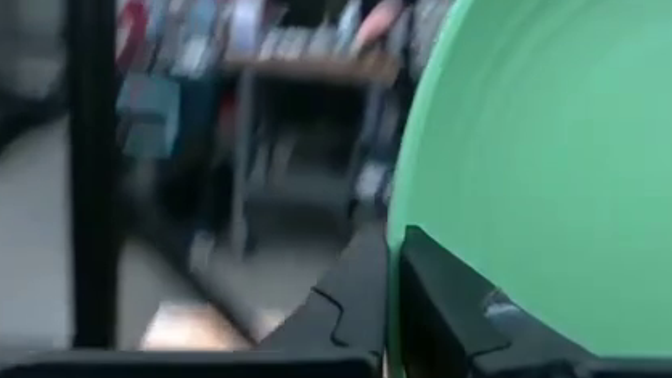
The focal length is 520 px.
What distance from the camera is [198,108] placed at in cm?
226.1

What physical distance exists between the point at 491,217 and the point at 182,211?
2563mm

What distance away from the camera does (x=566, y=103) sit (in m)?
0.137

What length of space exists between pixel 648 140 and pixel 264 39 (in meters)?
2.234

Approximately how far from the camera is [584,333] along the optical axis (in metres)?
0.141

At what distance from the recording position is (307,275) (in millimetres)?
2319

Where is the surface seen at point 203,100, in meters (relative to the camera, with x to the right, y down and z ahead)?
(-0.582, -0.391, 2.256)

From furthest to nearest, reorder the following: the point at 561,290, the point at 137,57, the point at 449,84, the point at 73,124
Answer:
the point at 137,57 > the point at 73,124 > the point at 561,290 > the point at 449,84

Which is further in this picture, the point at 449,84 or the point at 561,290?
the point at 561,290

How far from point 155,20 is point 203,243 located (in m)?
1.032

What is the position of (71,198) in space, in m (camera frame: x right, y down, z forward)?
(-0.235, 0.008, 0.461)

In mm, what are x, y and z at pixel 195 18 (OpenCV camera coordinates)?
(-601, -729, 2166)

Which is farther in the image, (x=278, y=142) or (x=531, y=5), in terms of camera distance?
(x=278, y=142)

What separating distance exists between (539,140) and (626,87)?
0.030 m

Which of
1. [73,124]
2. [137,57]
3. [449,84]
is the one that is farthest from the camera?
[137,57]

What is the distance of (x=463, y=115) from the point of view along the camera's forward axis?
0.125m

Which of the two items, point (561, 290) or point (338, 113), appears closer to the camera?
point (561, 290)

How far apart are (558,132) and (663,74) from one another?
3.6 cm

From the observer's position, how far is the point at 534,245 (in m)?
0.138

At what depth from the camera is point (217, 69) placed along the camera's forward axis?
2.238 meters

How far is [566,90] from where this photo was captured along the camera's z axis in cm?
13.6

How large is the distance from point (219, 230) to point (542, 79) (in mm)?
2481

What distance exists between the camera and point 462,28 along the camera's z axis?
0.116 meters
